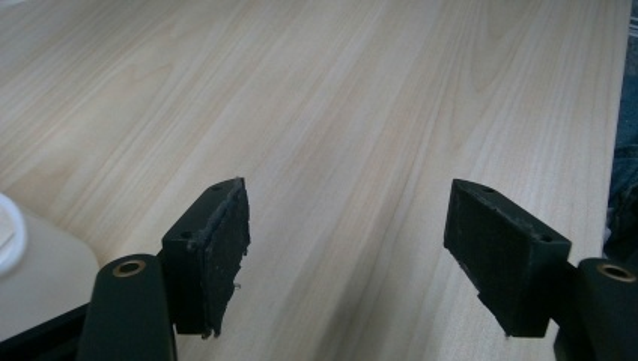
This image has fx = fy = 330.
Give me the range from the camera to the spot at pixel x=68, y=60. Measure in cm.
20.0 cm

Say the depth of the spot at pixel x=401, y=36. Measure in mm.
197 mm

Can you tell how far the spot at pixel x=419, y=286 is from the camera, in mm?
136 mm

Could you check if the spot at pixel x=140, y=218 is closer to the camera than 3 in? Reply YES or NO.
NO

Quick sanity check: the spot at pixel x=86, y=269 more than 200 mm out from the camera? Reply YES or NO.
NO

